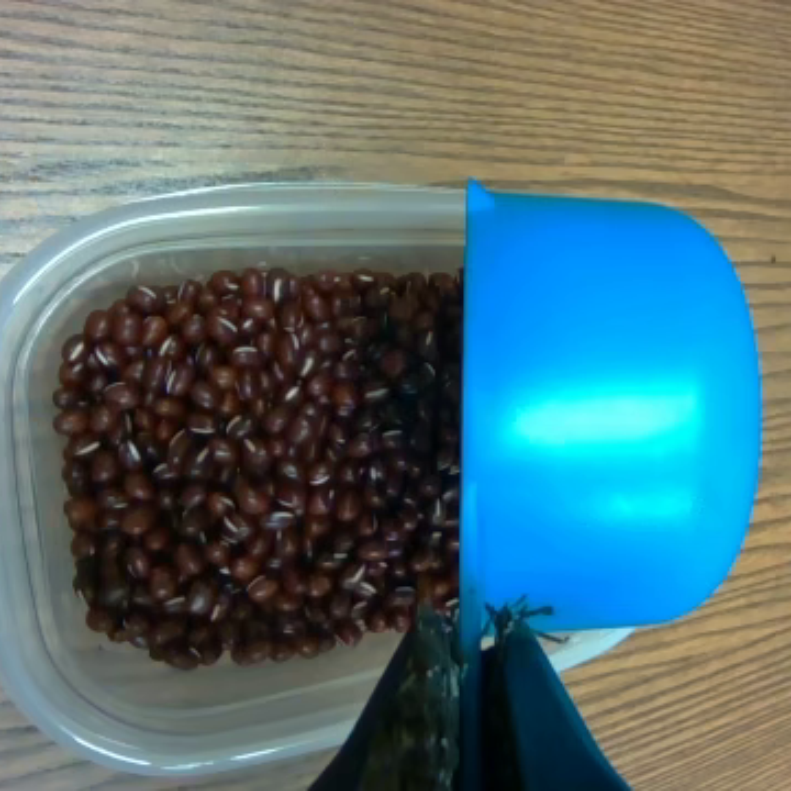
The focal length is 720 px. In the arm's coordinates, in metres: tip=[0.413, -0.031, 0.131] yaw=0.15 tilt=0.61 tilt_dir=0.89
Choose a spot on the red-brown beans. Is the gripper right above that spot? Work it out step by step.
Red-brown beans: pixel (242, 473)
Spot straight below the gripper: (330, 528)
Offset right in the image ≈ -0.019 m
Offset up in the image ≈ 0.013 m
Image right, in the arm's axes = (cos(yaw), sin(yaw)) = (cos(0.15), sin(0.15)) = (0.989, 0.149)
Image up, in the arm's axes = (-sin(yaw), cos(yaw)) = (-0.149, 0.989)
Move = offset right × image right + offset up × image up = -0.019 × (0.989, 0.149) + 0.013 × (-0.149, 0.989) = (-0.021, 0.010) m
New position = tip + move = (0.413, -0.031) + (-0.021, 0.010) = (0.392, -0.021) m
Distance to move = √((-0.021)² + 0.010²) = 0.023 m
Lined up (within 0.02 m)? 0.023 ≥ 0.02, so no
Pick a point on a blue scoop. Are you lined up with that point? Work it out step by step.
Blue scoop: pixel (607, 407)
Spot straight below the gripper: (330, 528)
Offset right in the image ≈ 0.020 m
Offset up in the image ≈ 0.032 m
Image right, in the arm's axes = (cos(yaw), sin(yaw)) = (cos(0.15), sin(0.15)) = (0.989, 0.149)
Image up, in the arm's axes = (-sin(yaw), cos(yaw)) = (-0.149, 0.989)
Move = offset right × image right + offset up × image up = 0.020 × (0.989, 0.149) + 0.032 × (-0.149, 0.989) = (0.015, 0.035) m
New position = tip + move = (0.413, -0.031) + (0.015, 0.035) = (0.428, 0.004) m
Distance to move = √(0.015² + 0.035²) = 0.038 m
Lined up (within 0.02 m)? 0.038 ≥ 0.02, so no
